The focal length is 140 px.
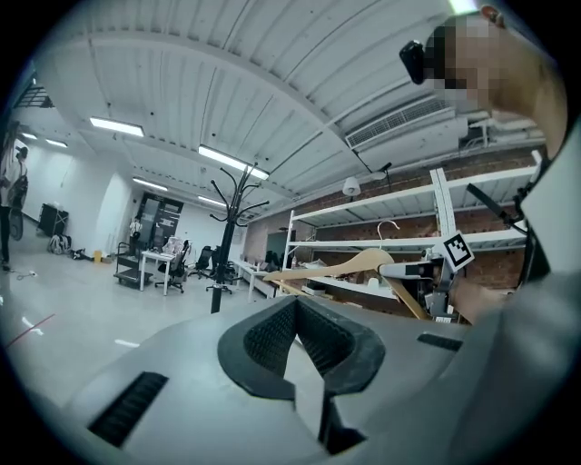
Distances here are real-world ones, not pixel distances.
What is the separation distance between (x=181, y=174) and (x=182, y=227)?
240.0 cm

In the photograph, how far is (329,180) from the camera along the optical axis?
275.2cm

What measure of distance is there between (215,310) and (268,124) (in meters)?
2.175

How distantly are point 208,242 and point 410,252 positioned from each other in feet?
20.288

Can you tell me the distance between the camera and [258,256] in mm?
4471

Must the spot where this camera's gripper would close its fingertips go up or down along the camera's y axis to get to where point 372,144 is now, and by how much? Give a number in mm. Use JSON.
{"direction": "up", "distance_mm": 1130}

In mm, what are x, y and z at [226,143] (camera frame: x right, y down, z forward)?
(-1165, -1539, 2007)

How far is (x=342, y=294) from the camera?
1.895m

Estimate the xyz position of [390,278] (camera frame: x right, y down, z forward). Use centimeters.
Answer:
(19.3, 9.4, 23.1)

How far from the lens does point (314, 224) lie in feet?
8.233

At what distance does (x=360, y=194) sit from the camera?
81.47 inches

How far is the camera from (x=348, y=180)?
62.23 inches

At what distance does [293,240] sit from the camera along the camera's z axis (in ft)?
7.765

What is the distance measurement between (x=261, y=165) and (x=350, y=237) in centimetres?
217.6

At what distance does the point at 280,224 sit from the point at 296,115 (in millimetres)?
2857

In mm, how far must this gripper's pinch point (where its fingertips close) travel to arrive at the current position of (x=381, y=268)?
205

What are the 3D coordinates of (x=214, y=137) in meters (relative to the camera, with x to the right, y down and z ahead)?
(-1.338, -1.596, 1.875)

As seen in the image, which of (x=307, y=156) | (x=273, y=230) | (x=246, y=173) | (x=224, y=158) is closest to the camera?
(x=246, y=173)

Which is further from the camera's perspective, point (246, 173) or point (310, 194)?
point (310, 194)

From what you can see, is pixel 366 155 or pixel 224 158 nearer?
pixel 366 155

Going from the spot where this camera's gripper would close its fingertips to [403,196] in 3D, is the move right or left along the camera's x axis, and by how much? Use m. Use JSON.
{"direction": "right", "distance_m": 1.007}

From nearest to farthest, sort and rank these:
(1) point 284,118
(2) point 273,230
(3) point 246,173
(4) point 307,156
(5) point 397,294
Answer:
(5) point 397,294 → (3) point 246,173 → (1) point 284,118 → (4) point 307,156 → (2) point 273,230

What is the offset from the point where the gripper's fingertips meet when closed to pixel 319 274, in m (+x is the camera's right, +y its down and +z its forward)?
(0.050, 0.044, 0.187)

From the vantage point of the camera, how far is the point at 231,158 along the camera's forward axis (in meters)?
1.881

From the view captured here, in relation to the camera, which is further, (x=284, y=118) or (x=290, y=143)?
(x=290, y=143)

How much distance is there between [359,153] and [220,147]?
2336 mm

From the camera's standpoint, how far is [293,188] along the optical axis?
3.372 meters
